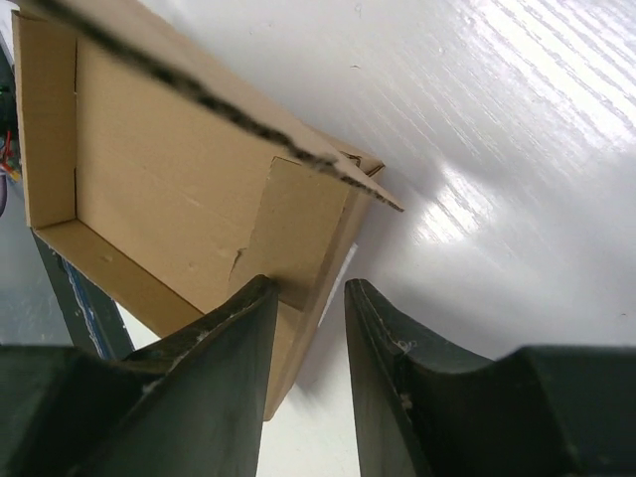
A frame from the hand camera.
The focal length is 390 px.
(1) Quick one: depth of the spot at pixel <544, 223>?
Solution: approx. 127 mm
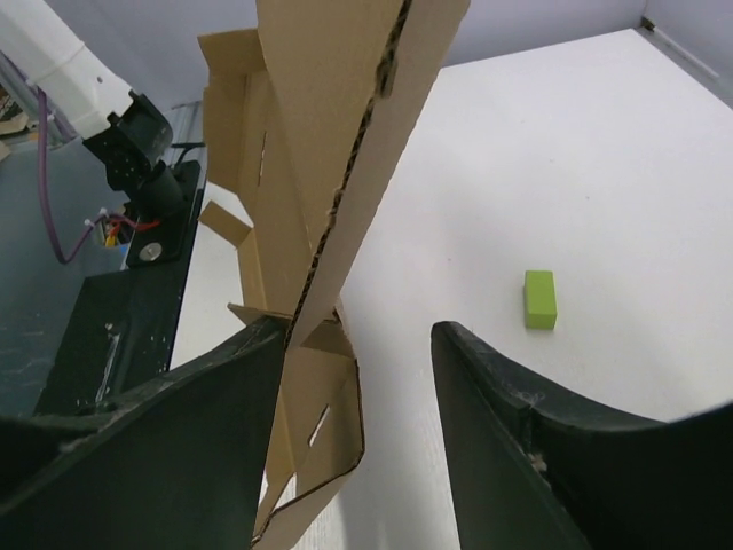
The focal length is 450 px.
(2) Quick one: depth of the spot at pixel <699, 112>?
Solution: approx. 565 mm
